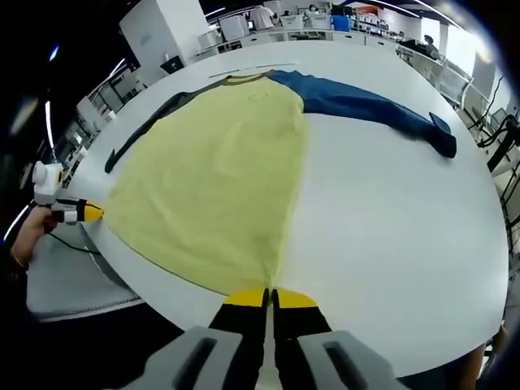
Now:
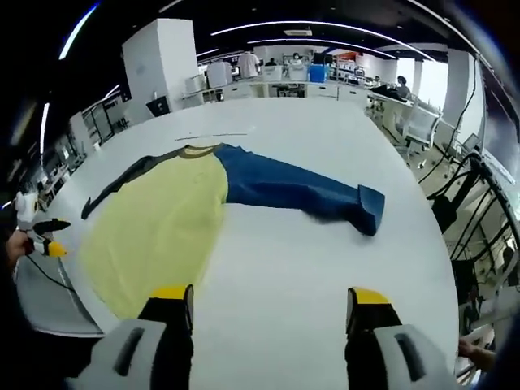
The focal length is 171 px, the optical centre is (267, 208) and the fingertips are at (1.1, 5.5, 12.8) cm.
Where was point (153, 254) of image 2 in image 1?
[215, 175]
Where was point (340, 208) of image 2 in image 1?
[423, 127]
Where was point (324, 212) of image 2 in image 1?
[410, 128]
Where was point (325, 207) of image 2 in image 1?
[411, 123]
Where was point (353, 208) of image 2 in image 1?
[434, 129]
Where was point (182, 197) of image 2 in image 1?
[242, 114]
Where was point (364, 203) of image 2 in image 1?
[441, 127]
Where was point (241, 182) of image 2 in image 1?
[316, 95]
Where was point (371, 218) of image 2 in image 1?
[452, 140]
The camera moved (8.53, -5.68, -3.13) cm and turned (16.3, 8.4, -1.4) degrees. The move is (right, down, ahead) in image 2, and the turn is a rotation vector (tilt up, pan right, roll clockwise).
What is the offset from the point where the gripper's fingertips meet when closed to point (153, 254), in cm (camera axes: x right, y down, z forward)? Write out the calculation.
Same point in image 1: (215, 175)
Lens distortion: too large to triangulate
Estimated depth ~ 20.6 cm
Right of the camera ~ -16.8 cm
Down from the camera ~ 6.8 cm
From the fingertips = (right, down, depth) - fingertips = (-16.8, 6.8, 20.6) - (1.1, 5.5, 12.8) = (-17.9, 1.3, 7.8) cm
Would the fingertips close on that exact spot? no
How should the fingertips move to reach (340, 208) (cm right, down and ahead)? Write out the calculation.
Same point in image 1: (423, 127)
Lens distortion: too large to triangulate
Estimated depth ~ 22.4 cm
Right of the camera ~ 10.0 cm
Down from the camera ~ 0.0 cm
From the fingertips = (right, down, depth) - fingertips = (10.0, 0.0, 22.4) - (1.1, 5.5, 12.8) = (8.9, -5.5, 9.6) cm
Would the fingertips close on that exact spot? no
